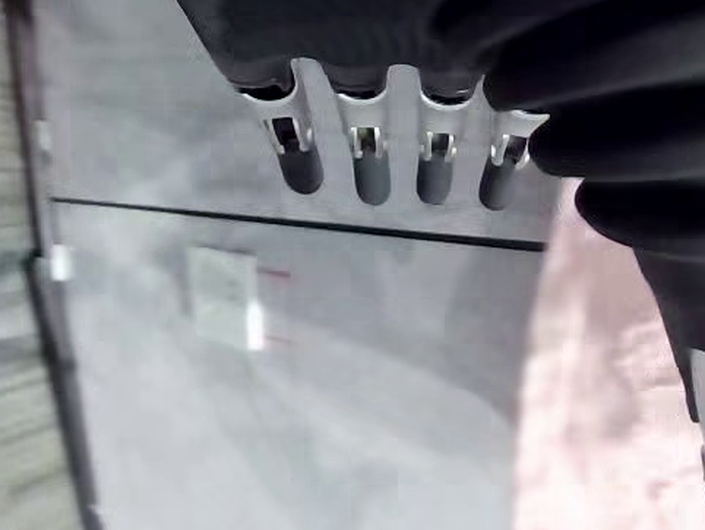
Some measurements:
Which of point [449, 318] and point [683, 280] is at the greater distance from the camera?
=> Point [449, 318] is the more distant one.
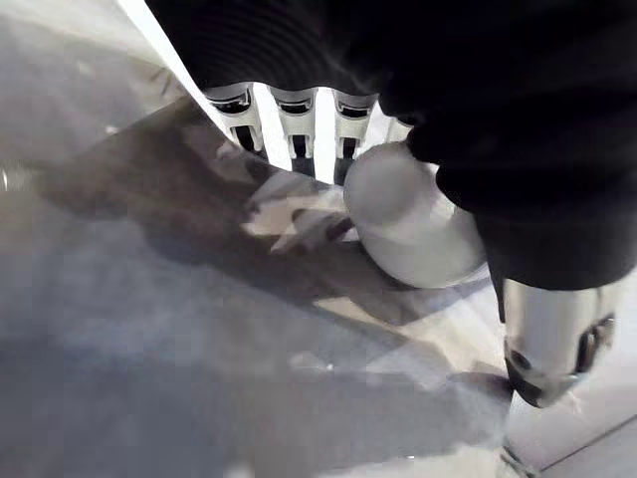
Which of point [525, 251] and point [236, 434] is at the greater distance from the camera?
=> Point [236, 434] is the more distant one.
